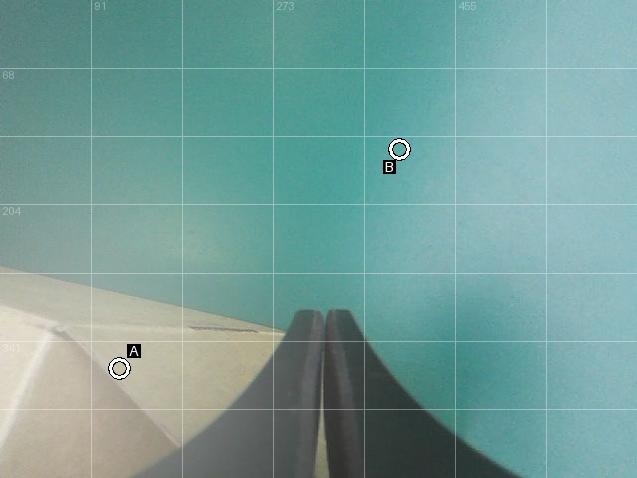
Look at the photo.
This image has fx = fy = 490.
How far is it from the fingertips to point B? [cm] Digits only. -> 19.0
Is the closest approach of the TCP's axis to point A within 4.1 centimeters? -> no
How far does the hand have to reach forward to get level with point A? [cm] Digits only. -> 0.6
